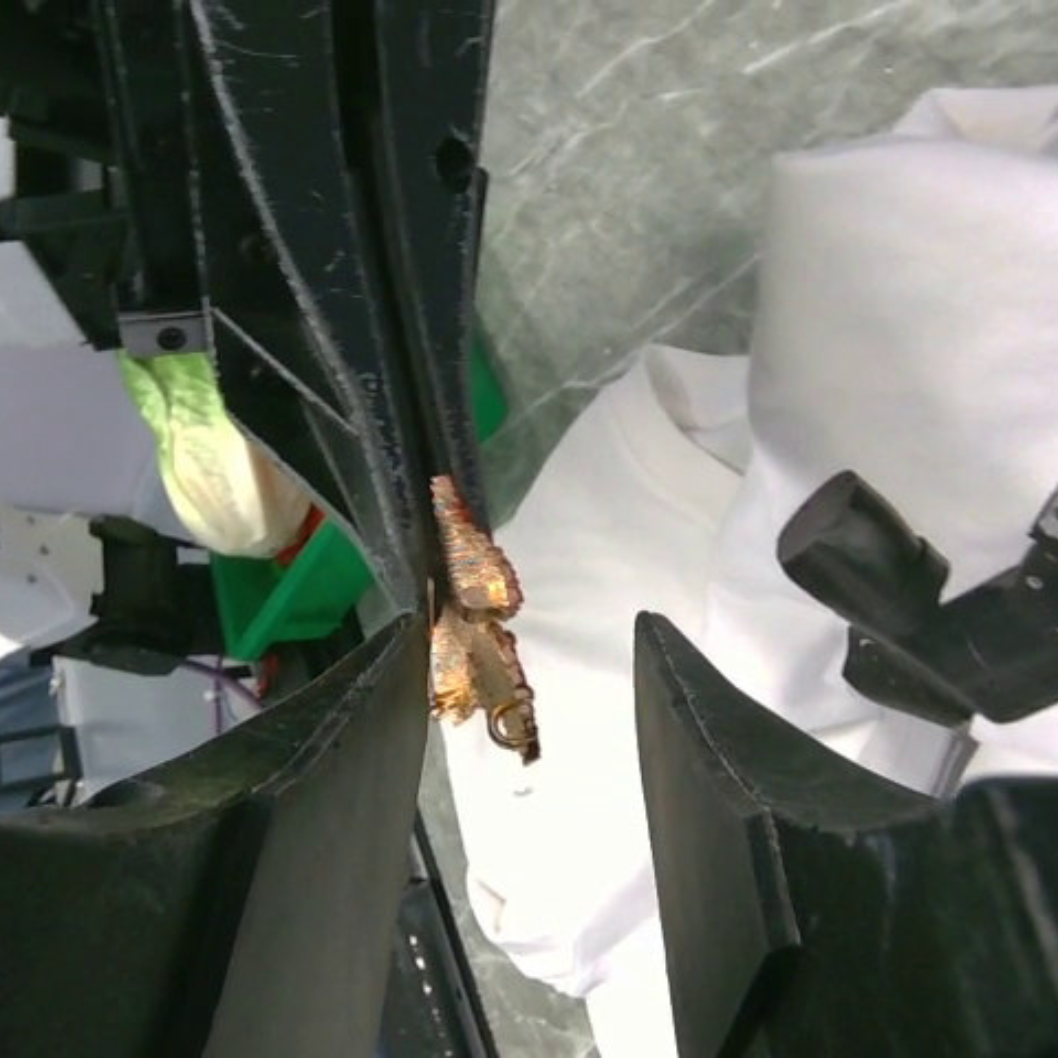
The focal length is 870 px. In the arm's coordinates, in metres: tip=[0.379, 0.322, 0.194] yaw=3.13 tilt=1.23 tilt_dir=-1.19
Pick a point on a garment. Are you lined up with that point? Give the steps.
Garment: at (986, 309)
Where the gripper would land, going straight down: (528, 631)
Offset right in the picture ≈ 0.054 m
Offset up in the picture ≈ 0.064 m
Picture right, in the arm's axes = (cos(yaw), sin(yaw)) = (cos(3.13), sin(3.13)) = (-1.000, 0.012)
Picture up, in the arm's axes = (-sin(yaw), cos(yaw)) = (-0.012, -1.000)
Move = offset right · picture right + offset up · picture up = 0.054 · (-1.000, 0.012) + 0.064 · (-0.012, -1.000) = (-0.055, -0.063) m
Target = tip + move = (0.379, 0.322) + (-0.055, -0.063) = (0.324, 0.259) m
Distance to move = √((-0.055)² + (-0.063)²) = 0.084 m
Lined up (within 0.02 m)? 0.084 ≥ 0.02, so no
